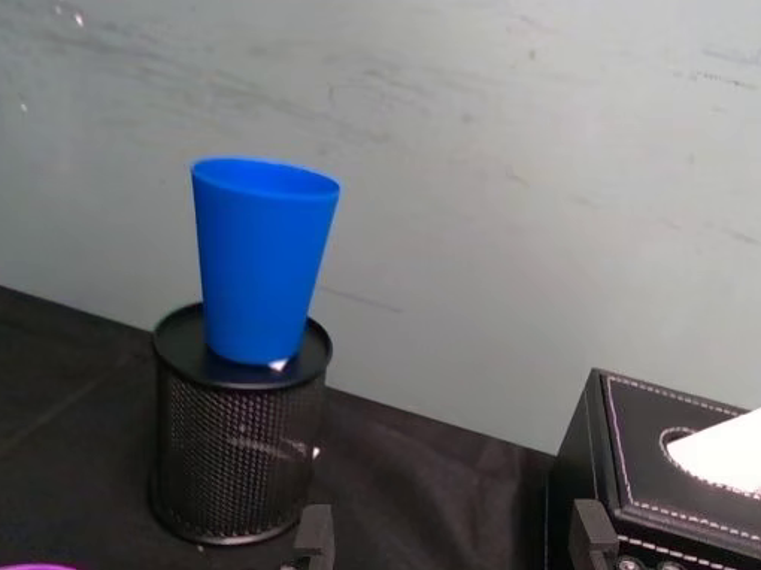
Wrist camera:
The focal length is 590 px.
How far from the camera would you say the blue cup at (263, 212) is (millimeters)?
226 mm.
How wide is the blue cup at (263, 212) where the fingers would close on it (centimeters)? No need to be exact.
5 cm.
